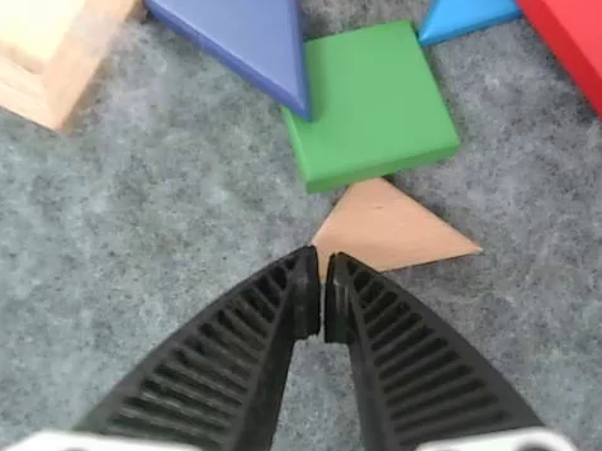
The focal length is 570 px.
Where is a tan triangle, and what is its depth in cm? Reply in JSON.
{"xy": [377, 226], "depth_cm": 12.8}
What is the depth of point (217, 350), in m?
0.092
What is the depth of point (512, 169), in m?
0.143
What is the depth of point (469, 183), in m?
0.142
